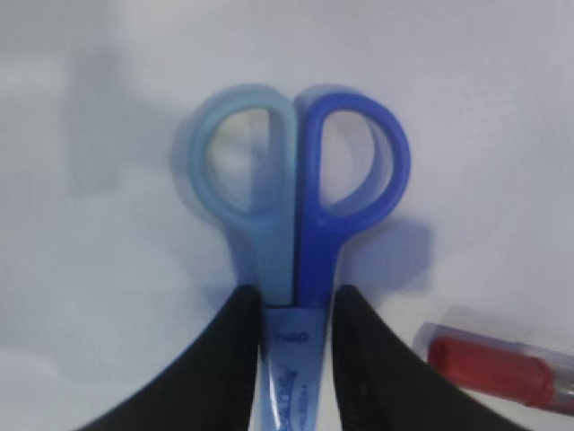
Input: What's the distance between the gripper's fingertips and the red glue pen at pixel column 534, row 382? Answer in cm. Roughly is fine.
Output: Close to 7 centimetres.
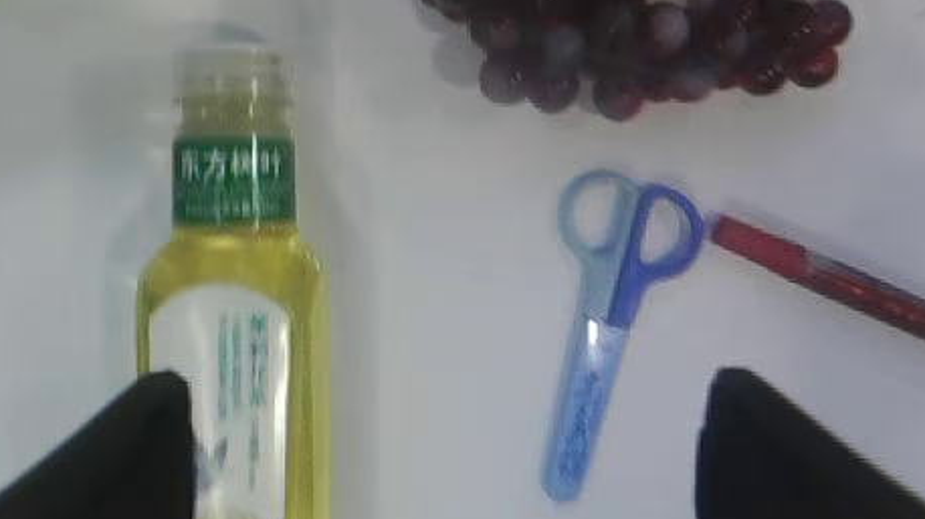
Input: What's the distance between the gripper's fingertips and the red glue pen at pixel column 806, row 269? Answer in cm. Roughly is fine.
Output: Close to 29 centimetres.
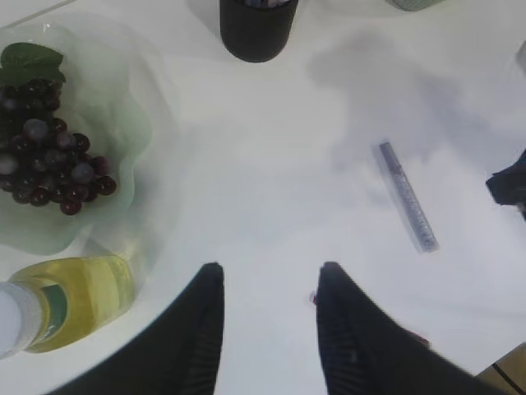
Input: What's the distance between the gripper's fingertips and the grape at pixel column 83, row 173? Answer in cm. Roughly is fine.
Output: Close to 29 centimetres.
